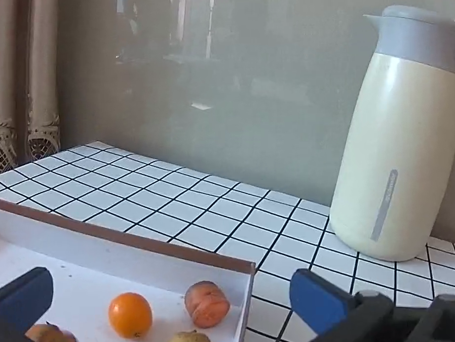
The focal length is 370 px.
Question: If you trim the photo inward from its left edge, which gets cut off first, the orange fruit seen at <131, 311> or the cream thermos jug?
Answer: the orange fruit

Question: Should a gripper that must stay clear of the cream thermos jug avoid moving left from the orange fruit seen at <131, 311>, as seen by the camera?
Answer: no

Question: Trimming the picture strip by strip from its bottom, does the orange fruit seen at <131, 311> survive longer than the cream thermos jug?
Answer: no

